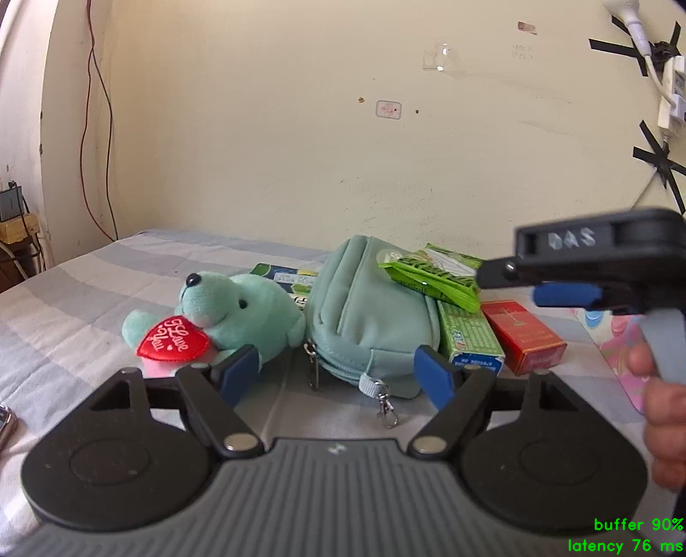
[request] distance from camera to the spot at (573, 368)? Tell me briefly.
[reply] Close to 223 millimetres.
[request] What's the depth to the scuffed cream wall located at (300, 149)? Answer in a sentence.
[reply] The scuffed cream wall located at (300, 149) sits about 440 millimetres away.
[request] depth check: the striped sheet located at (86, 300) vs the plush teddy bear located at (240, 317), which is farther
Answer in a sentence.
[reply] The striped sheet is farther.
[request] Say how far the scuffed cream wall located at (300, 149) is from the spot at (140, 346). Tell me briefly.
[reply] Just about 366 millimetres.
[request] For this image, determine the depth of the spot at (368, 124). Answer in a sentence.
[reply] That's 407 millimetres.
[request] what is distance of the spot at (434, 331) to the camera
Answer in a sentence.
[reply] The spot at (434, 331) sits about 216 millimetres away.
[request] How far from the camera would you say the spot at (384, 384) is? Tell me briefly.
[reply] 174 millimetres from the camera.
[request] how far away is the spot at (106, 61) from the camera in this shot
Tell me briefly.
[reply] Somewhere near 414 millimetres.
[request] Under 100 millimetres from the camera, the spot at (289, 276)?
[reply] no
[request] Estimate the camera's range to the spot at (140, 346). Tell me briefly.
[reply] Approximately 157 millimetres.
